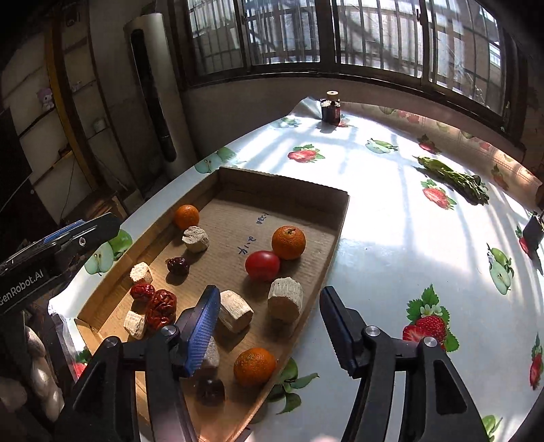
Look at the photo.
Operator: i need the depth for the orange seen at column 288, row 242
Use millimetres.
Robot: 200
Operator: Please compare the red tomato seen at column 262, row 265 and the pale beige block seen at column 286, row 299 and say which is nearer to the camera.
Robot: pale beige block
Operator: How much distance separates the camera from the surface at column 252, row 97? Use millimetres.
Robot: 1265
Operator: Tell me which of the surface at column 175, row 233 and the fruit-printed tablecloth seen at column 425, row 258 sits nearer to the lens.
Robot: fruit-printed tablecloth seen at column 425, row 258
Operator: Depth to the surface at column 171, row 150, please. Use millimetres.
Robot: 1594
